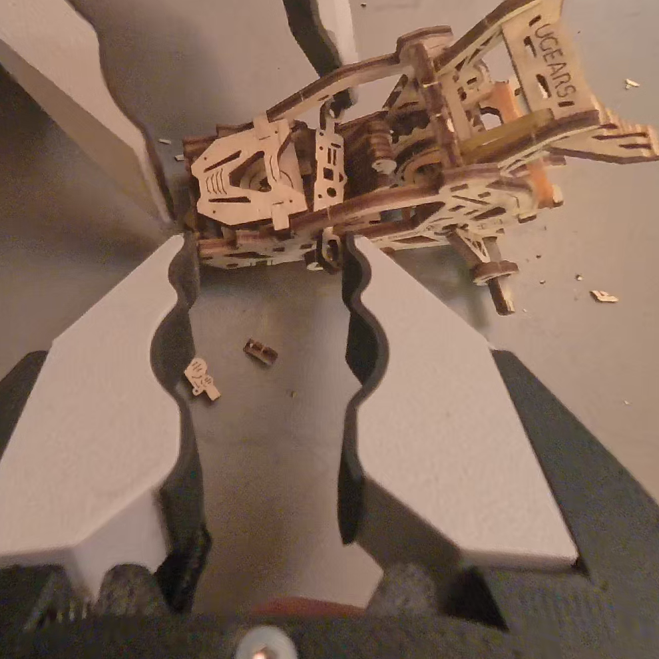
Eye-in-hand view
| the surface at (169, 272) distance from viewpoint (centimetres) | 11 |
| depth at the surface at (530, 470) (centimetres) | 8 |
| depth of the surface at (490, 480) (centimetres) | 8 |
